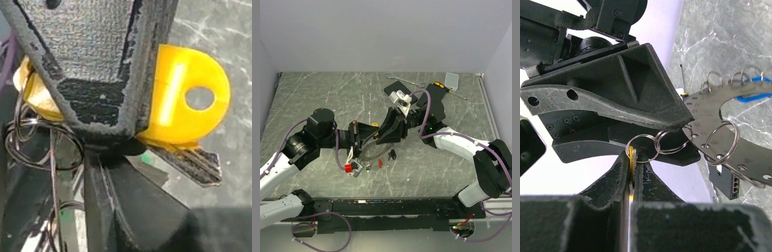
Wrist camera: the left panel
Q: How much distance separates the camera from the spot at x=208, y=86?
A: Approx. 11.4cm.
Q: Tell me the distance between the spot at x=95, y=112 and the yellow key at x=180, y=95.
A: Approx. 1.8cm.
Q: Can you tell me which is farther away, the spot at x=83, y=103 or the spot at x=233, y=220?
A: The spot at x=83, y=103.
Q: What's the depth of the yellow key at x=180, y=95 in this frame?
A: Approx. 11.1cm.
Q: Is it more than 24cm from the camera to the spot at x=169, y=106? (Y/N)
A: N.
